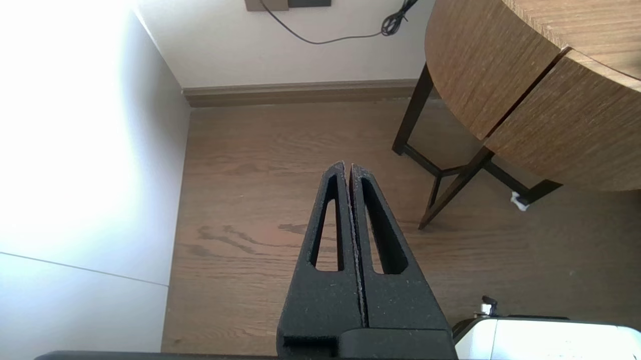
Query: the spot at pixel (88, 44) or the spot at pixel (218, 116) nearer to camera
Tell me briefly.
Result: The spot at pixel (88, 44) is nearer the lens.
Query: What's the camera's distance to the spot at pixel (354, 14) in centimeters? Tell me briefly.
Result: Somewhere near 73.7 cm.
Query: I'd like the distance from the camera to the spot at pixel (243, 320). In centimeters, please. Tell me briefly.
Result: 79.7 cm or so.
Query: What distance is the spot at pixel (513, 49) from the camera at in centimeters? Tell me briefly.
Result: Its depth is about 32.6 cm.
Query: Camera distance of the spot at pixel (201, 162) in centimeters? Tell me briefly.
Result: The depth is 98.0 cm.
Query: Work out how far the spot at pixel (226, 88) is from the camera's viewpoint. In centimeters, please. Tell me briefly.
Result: Estimated at 95.8 cm.
